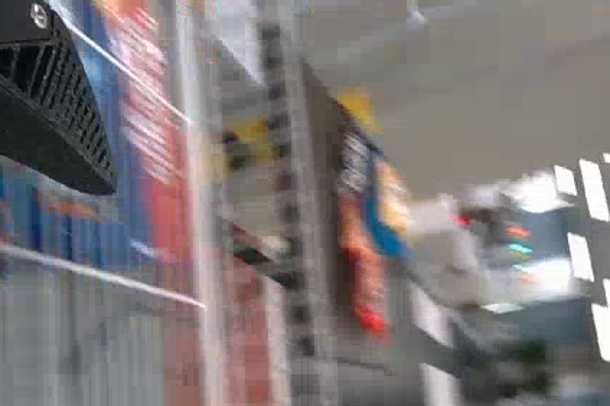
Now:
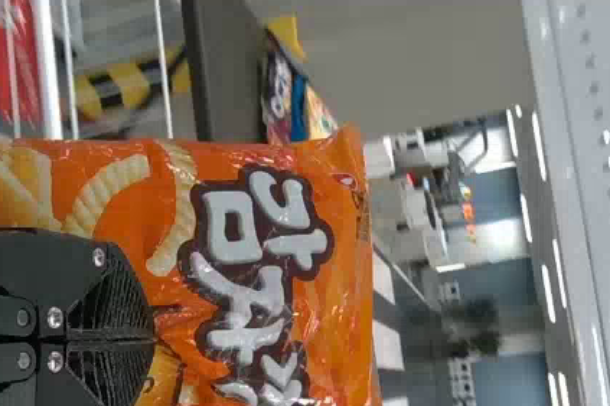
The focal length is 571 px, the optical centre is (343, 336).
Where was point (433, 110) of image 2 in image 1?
[494, 168]
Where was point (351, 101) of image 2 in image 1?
[413, 163]
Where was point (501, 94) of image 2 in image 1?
[562, 152]
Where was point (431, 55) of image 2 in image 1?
[495, 119]
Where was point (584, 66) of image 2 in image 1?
out of view
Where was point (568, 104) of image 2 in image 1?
out of view
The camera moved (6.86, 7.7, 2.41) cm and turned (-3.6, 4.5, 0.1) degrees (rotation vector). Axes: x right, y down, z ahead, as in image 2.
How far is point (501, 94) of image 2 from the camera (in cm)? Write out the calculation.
In image 1: (562, 152)
Lens distortion: small
Corrected for the turn = (562, 152) rotated by (3.6, -4.5, -0.1) degrees = (516, 117)
Disparity in y = 117 - 94 = 23 px
Pixels from centre = 117 - 336 = -219 px
Depth = (focal length * move down - pixels from centre * move ahead) / disparity = (571 * 7.7 - (-219) * 2.41) / 23 = (4396.7 - (-527.79)) / 23 = 4924.49 / 23 = 214.1 cm
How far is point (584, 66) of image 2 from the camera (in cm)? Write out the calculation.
In image 1: out of view, so can't triangulate
Estimated depth: about 33.1 cm
